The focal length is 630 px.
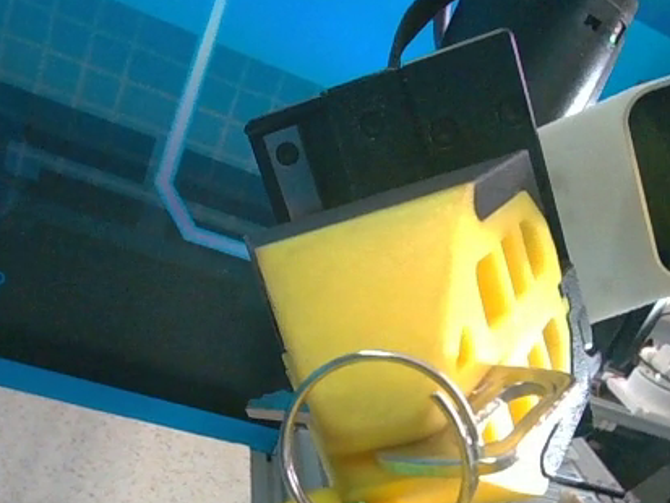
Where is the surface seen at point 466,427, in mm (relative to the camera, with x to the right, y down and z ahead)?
(15, 20, 71)

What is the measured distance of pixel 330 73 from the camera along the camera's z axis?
25.88 inches

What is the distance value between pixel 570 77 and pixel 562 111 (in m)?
0.011

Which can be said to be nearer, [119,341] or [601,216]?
[601,216]

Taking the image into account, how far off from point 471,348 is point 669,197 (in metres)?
0.075

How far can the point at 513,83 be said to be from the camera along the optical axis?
0.134 metres

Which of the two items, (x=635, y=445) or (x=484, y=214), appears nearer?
(x=484, y=214)

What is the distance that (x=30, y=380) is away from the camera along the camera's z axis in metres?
0.701

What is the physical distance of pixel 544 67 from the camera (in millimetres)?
201

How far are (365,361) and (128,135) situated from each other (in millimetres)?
629

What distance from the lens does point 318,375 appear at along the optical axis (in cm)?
7.7

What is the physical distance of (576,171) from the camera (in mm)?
140

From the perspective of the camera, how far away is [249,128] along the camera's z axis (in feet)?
0.523

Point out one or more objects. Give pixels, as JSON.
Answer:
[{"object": "shiny round wire ring", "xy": [292, 448]}]

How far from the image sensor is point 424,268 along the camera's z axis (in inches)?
3.29

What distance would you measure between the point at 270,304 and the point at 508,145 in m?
0.072

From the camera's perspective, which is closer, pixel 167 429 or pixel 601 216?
pixel 601 216

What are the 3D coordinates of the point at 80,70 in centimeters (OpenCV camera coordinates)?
(-24.6, -17.4, 62.8)
